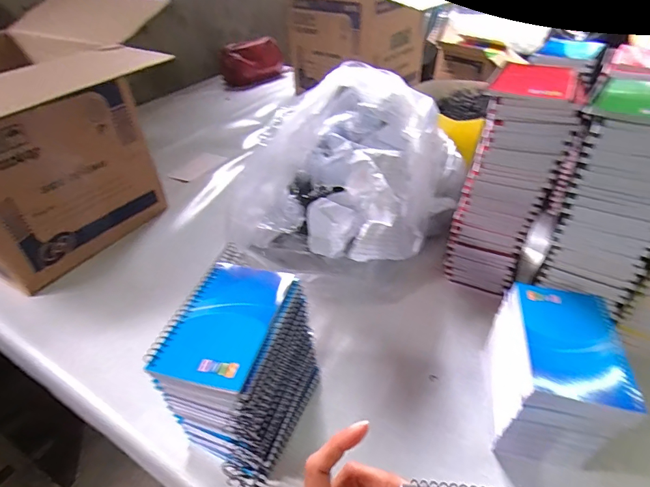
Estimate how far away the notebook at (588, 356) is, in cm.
35.4
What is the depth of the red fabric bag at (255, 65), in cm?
136.6
